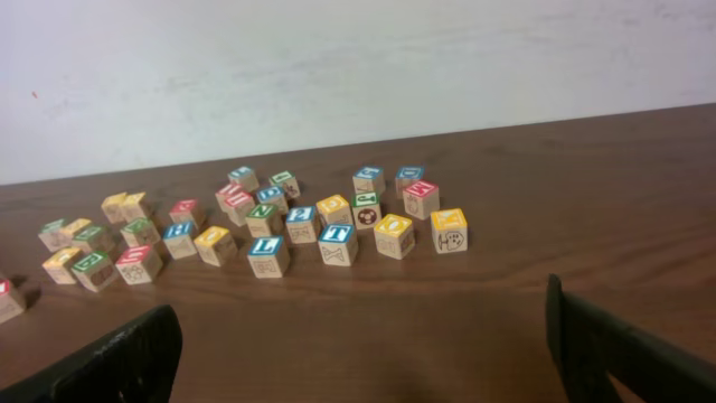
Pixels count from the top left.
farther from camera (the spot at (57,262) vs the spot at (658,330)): spot at (57,262)
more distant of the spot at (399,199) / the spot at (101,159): spot at (101,159)
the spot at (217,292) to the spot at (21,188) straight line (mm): 674
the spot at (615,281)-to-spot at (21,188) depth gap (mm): 448
